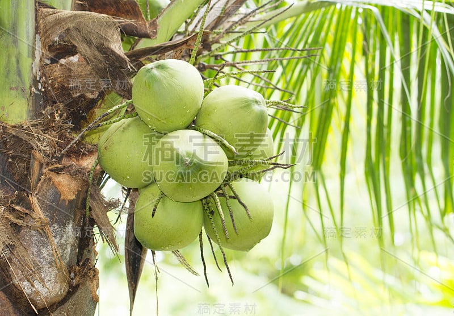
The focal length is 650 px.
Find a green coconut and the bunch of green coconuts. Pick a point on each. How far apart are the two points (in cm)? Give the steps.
Green coconut: pixel (188, 165), depth ≈ 143.3 cm
Bunch of green coconuts: pixel (192, 159), depth ≈ 143.4 cm
Gap across the image ≈ 1.5 cm
Depth gap = 143.4 - 143.3 = 0.1 cm
Distance = √(gap across the image² + depth gap²) = √(1.5² + 0.1²) = 1.5 cm
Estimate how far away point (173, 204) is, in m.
1.534
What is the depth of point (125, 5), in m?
1.759
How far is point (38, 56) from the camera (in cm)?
159.5
